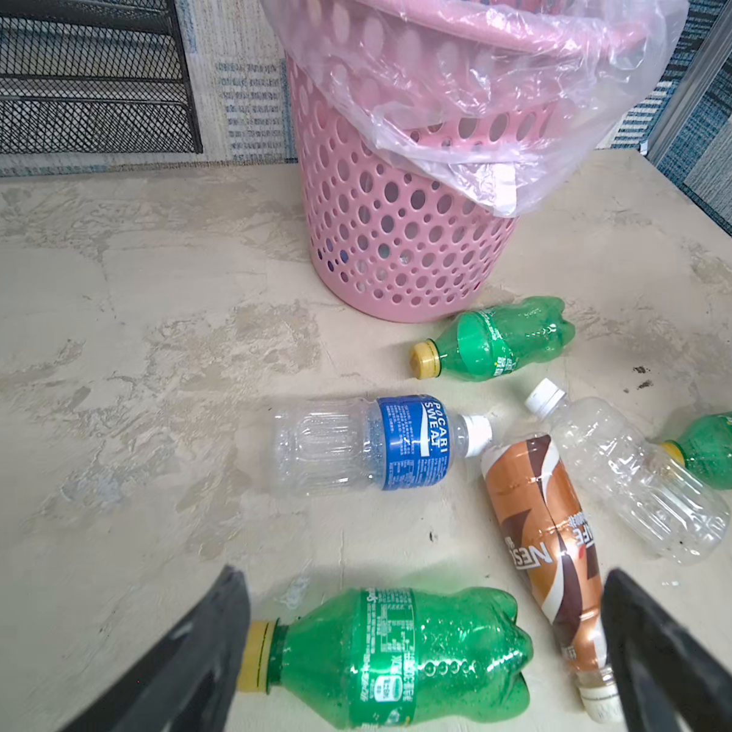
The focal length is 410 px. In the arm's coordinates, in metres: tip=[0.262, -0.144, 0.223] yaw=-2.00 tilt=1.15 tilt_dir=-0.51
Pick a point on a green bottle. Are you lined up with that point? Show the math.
Green bottle: at (498, 339)
Going straight down, the gripper lands at: (366, 655)
Offset right in the image: about 0.093 m
Offset up in the image: about 0.208 m
Image right, in the arm's axes = (cos(yaw), sin(yaw)) = (cos(-2.00), sin(-2.00)) = (-0.416, -0.909)
Image up, in the arm's axes = (-sin(yaw), cos(yaw)) = (0.909, -0.416)
Move = offset right * image right + offset up * image up = 0.093 * (-0.416, -0.909) + 0.208 * (0.909, -0.416) = (0.150, -0.171) m
Target = tip + move = (0.262, -0.144) + (0.150, -0.171) = (0.412, -0.315) m
Length of the move = sqrt(0.150^2 + (-0.171)^2) = 0.227 m
Lined up (within 0.02 m)? 0.227 >= 0.02, so no
